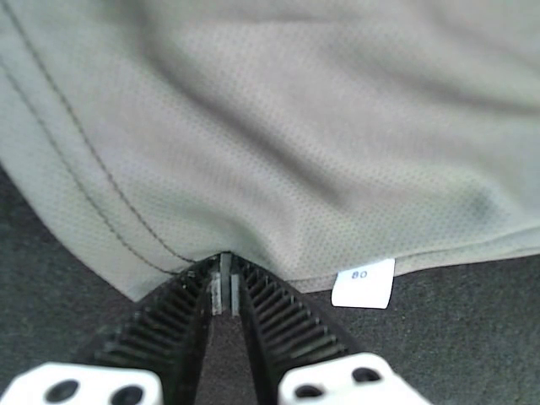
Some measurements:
camera-to-point at (105, 39) distance: 13.3 centimeters.
the point at (33, 315)–the point at (427, 109) distance: 17.4 centimeters.
spatial distance the point at (290, 116) to the point at (117, 45): 6.5 centimeters.
depth of the point at (440, 109): 15.7 centimeters.
closest to lens, the point at (117, 45) or the point at (427, 109): The point at (117, 45).
the point at (290, 116) vs the point at (418, 256) closest: The point at (290, 116).
the point at (33, 315) distance from viewpoint: 14.4 centimeters.
